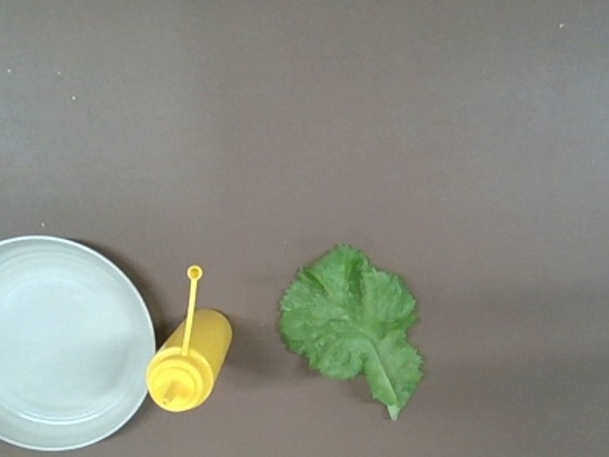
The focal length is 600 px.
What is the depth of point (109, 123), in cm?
52.1
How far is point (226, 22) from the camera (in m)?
0.510
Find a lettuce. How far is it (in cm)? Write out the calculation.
Location: (352, 323)
Edge pixels: (292, 280), (422, 367)
Size in pixels = √((422 - 292)² + (367 - 280)²) = 156 px
Actual size ≈ 14.8 cm
Distance from the camera = focal length × actual size / size in pixels = 600 × 14.8 / 156 = 56.9 cm
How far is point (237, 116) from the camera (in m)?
0.523
